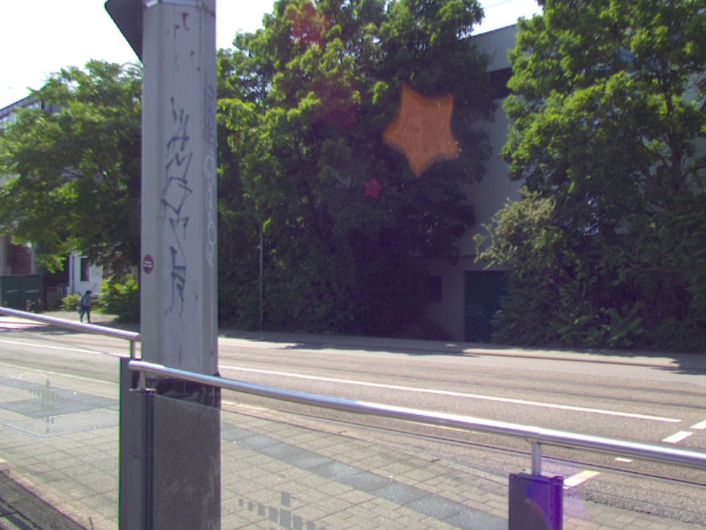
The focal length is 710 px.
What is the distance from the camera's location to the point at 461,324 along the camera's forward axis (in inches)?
1088

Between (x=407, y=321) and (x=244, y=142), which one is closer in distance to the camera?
(x=244, y=142)

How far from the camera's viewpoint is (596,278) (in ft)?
55.1

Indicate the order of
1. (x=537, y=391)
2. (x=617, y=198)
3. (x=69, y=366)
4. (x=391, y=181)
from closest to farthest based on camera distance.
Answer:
(x=537, y=391), (x=69, y=366), (x=617, y=198), (x=391, y=181)

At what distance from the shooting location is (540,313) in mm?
18059

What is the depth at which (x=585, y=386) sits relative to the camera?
31.2 ft

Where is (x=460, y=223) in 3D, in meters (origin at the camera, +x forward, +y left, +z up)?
(26.91, -4.12, 1.54)

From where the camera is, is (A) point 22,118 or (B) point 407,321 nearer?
(B) point 407,321

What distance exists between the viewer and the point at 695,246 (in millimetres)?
14663

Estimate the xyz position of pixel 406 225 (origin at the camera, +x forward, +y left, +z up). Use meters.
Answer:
(24.88, -1.92, 1.35)

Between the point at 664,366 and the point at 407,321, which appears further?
the point at 407,321

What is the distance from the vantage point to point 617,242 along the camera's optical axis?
1736 cm

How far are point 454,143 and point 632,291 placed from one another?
399 inches

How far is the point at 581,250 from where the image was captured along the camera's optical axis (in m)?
17.8

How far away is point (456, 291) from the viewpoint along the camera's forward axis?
91.2ft

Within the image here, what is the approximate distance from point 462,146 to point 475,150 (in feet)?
1.98

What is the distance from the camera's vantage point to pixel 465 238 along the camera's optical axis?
27.3 meters

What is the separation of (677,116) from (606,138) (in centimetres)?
148

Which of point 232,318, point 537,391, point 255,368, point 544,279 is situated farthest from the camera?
point 232,318

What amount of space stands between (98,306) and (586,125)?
115 ft

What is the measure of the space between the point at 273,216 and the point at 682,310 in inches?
543

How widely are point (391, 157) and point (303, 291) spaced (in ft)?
18.9

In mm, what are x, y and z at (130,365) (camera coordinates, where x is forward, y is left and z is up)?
(13339, 4041, -1784)
